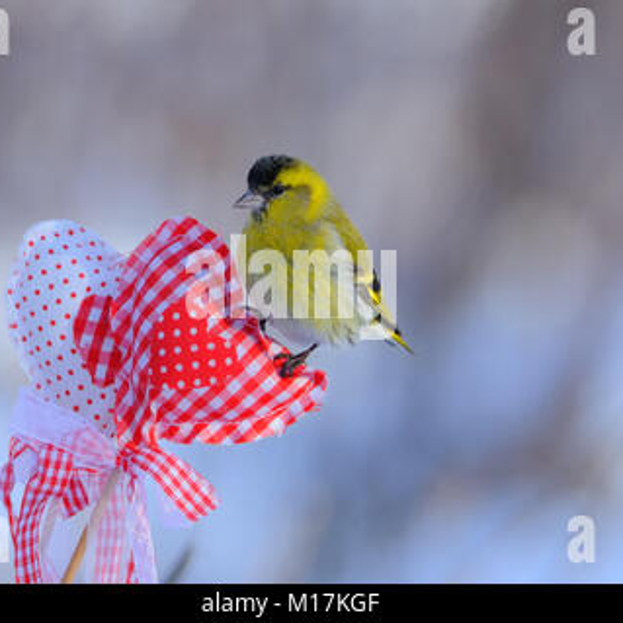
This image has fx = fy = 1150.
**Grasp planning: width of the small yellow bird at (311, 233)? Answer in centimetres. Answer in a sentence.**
The real-world width of the small yellow bird at (311, 233) is close to 6.2 centimetres.

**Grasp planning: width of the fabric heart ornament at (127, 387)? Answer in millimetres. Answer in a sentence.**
The real-world width of the fabric heart ornament at (127, 387) is close to 121 millimetres.

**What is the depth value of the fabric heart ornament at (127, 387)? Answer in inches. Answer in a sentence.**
The depth of the fabric heart ornament at (127, 387) is 19.4 inches.

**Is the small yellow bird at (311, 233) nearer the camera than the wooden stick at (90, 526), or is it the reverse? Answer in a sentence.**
Comparing how far the small yellow bird at (311, 233) and the wooden stick at (90, 526) are from the camera, the nearer is the wooden stick.

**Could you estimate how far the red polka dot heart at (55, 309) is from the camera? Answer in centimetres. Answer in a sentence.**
The red polka dot heart at (55, 309) sits 49.5 centimetres from the camera.

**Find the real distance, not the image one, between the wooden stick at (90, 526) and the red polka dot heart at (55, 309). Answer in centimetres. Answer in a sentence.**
A string stretched from the wooden stick at (90, 526) to the red polka dot heart at (55, 309) would measure 9.4 centimetres.

